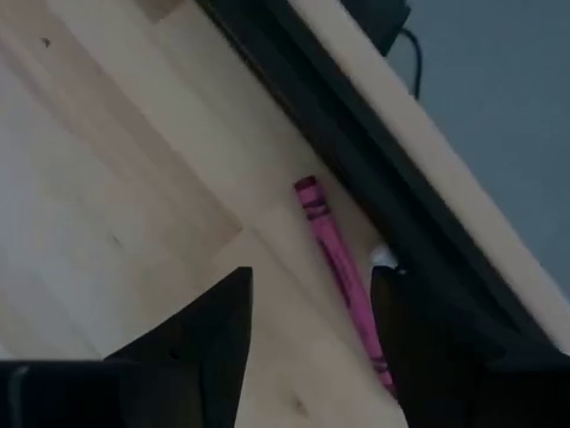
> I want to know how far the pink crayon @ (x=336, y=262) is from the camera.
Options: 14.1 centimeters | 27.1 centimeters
14.1 centimeters
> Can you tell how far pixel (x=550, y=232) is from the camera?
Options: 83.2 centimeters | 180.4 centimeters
83.2 centimeters
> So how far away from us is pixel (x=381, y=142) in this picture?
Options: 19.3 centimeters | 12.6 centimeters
12.6 centimeters
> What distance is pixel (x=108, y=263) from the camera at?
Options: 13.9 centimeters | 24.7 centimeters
13.9 centimeters
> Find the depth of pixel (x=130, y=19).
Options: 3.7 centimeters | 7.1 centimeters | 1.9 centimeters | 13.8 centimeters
13.8 centimeters
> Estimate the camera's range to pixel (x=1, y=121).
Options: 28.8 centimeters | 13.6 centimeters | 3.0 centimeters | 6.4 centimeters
13.6 centimeters
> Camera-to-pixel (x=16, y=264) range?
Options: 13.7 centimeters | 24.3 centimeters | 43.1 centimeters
13.7 centimeters
